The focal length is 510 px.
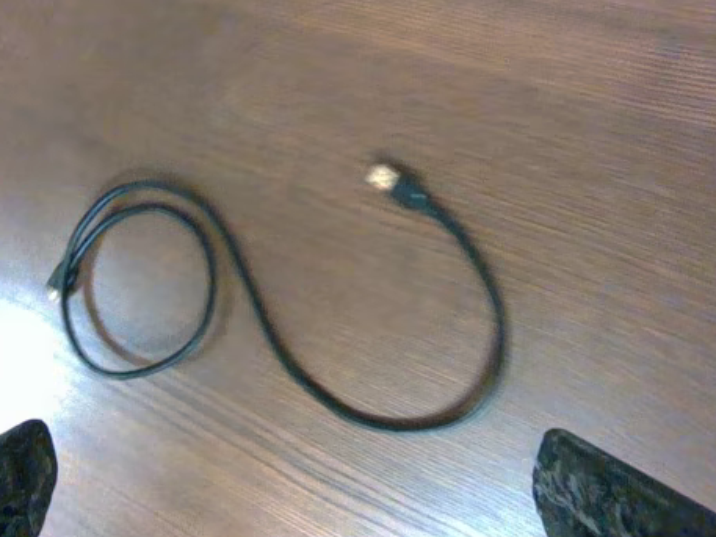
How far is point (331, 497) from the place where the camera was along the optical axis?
0.33 meters

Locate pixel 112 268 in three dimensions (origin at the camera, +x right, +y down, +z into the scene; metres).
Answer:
(-0.179, 0.000, 0.352)

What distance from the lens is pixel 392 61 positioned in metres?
0.32

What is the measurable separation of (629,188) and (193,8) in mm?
298

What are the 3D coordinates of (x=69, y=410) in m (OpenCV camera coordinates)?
(-0.216, 0.107, 0.359)

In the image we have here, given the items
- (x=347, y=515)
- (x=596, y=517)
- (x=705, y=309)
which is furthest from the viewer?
(x=347, y=515)

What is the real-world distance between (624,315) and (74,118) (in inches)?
15.25

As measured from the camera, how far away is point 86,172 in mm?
355

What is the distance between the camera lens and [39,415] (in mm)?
364

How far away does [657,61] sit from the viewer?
0.29 meters

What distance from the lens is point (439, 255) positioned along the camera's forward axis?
313 mm

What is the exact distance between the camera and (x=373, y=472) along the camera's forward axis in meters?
0.32

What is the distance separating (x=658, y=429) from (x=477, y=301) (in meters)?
0.12

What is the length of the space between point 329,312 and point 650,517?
26.0 cm

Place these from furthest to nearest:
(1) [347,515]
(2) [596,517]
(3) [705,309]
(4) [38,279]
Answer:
(4) [38,279] > (1) [347,515] > (3) [705,309] > (2) [596,517]

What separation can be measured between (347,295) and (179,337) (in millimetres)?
122

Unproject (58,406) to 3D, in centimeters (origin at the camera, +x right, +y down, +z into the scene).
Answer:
(-22.7, 10.5, 36.1)

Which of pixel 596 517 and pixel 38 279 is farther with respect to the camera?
pixel 38 279

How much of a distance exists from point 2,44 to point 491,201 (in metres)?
0.39

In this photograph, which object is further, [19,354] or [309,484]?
[19,354]

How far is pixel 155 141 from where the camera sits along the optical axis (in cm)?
34.5

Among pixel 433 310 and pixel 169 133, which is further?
pixel 169 133

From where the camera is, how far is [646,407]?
0.29 metres
